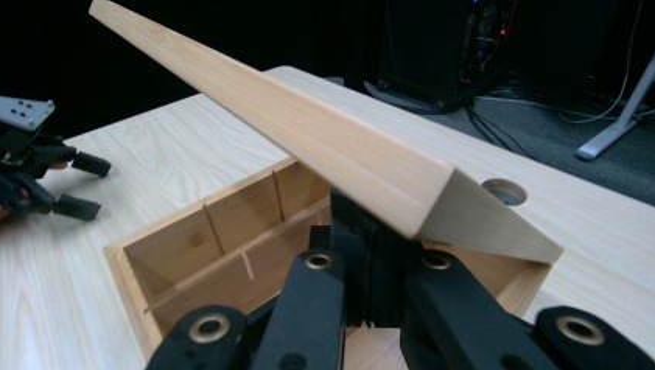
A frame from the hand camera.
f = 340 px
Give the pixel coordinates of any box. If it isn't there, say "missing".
<193, 247>
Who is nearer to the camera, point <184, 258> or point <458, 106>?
point <184, 258>
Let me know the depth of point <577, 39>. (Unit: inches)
64.4 inches
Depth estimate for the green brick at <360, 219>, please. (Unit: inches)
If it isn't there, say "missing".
missing
